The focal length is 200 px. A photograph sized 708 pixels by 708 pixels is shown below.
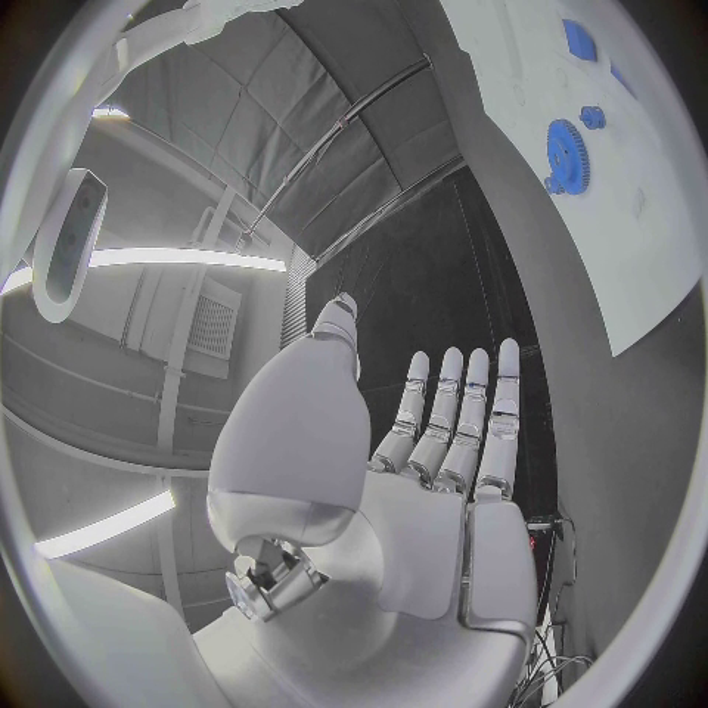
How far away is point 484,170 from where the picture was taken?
1.259ft

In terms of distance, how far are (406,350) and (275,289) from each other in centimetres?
176.8

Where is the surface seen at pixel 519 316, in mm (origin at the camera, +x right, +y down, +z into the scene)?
(624, -119, 622)

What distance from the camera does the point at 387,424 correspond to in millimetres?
845

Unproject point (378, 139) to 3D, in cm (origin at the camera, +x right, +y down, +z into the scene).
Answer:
(10.0, -83.6, 76.2)

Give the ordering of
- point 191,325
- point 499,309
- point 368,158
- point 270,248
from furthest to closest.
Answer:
point 270,248 > point 191,325 > point 368,158 > point 499,309

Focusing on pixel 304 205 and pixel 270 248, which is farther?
pixel 270 248

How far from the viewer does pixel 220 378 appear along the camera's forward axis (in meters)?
1.565

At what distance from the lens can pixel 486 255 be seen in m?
0.686

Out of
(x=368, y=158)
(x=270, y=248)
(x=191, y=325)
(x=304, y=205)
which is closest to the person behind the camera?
(x=368, y=158)

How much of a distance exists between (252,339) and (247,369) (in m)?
0.248

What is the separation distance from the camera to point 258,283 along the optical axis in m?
1.989

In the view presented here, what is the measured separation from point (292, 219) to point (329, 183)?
12.94 inches

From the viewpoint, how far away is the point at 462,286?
0.741 meters

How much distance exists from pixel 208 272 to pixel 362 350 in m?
1.731

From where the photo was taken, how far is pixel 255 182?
0.942m

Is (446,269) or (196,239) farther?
(196,239)

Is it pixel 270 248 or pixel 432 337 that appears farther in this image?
pixel 270 248

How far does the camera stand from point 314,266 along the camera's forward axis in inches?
55.99

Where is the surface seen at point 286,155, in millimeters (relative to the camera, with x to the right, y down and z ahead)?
(-382, -864, 850)

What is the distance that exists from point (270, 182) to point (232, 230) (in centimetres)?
132.2

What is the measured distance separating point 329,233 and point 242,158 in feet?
2.257

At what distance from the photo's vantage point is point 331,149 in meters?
0.840
